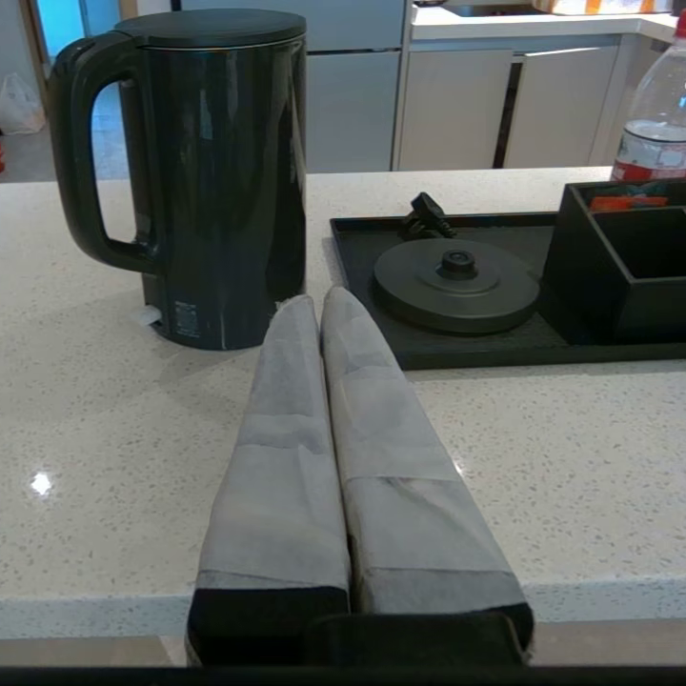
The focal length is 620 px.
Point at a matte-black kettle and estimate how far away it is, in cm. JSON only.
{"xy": [207, 65], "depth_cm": 37.2}
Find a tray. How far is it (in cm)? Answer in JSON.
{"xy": [554, 339], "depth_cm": 49.0}
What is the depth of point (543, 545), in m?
0.341
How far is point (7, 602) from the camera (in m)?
0.323
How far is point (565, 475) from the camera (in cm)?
38.1
